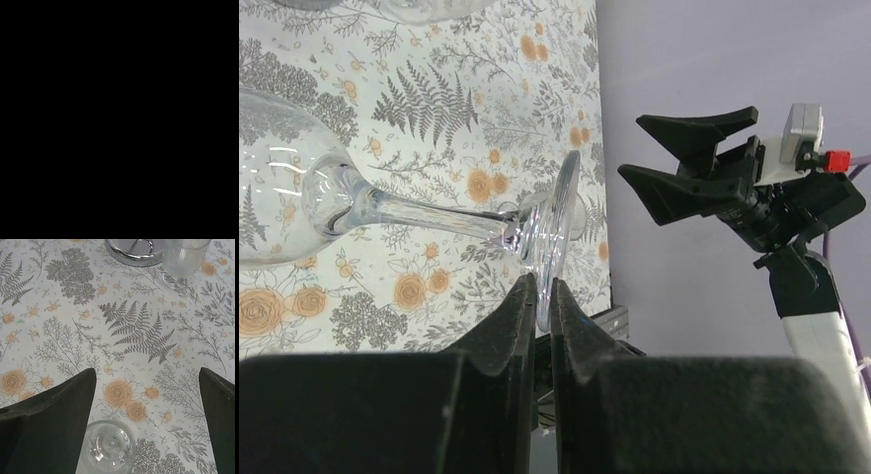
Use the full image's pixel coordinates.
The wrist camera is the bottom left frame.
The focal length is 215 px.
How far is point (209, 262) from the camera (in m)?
0.44
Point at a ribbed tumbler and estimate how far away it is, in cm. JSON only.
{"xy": [186, 245], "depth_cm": 33.3}
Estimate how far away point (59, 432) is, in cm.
9.0
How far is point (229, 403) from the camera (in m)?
0.09
